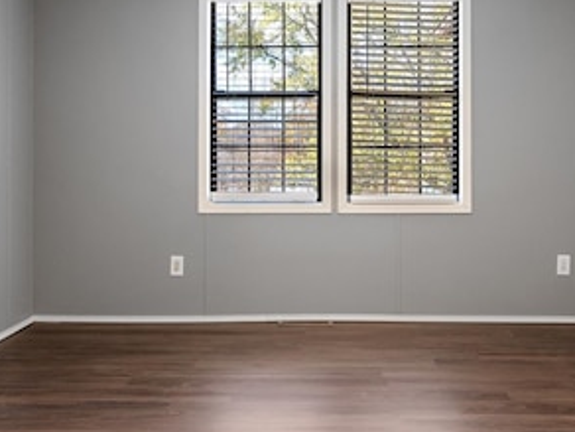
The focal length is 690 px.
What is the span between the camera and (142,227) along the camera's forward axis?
4673 mm

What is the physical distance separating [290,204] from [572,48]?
2.13 m

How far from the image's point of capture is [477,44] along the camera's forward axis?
439 cm

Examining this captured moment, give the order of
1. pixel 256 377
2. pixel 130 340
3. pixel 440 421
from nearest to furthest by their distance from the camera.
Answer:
pixel 440 421 → pixel 256 377 → pixel 130 340

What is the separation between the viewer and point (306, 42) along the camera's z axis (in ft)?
14.9

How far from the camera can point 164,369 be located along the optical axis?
369cm

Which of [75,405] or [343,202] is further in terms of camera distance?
[343,202]

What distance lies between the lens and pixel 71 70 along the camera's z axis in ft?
15.2

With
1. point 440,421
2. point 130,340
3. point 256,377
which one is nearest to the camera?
point 440,421

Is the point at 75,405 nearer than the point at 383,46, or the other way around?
the point at 75,405

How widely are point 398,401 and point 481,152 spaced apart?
1.97m

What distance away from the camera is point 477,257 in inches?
177

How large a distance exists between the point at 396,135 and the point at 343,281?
1032 millimetres

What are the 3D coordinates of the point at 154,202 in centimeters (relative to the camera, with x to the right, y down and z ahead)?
(-87, -10, 465)

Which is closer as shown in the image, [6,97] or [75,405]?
[75,405]

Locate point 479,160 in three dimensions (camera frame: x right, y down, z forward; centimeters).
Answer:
(127, -37, 446)

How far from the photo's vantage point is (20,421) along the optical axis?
3063 millimetres

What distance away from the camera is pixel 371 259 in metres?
4.58

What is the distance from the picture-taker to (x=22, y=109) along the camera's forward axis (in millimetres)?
4535

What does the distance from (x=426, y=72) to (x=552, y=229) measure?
1334 millimetres

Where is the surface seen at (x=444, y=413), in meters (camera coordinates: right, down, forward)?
(0.67, 0.83, 2.98)

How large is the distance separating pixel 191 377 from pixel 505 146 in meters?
2.45

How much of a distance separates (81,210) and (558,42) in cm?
334
